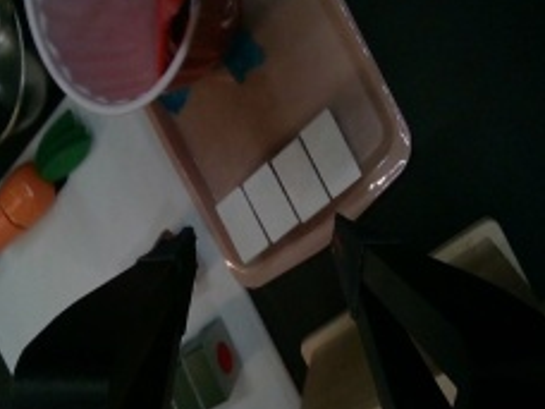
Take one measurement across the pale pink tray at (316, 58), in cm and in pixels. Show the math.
Real span ≈ 15.5 cm
Edges: (155, 127), (352, 24)
Span in the image = sqrt((352 - 155)^2 + (127 - 24)^2) = 222 px
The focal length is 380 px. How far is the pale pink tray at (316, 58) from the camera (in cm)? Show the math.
Distance from the camera = focal length * real span / span in the image = 380 * 15.5 / 222 = 26.5 cm
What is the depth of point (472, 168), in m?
0.241
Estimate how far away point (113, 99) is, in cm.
19.7
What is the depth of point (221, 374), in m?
0.284
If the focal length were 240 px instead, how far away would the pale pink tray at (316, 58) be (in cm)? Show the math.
Distance from the camera = focal length * real span / span in the image = 240 * 15.5 / 222 = 16.8 cm
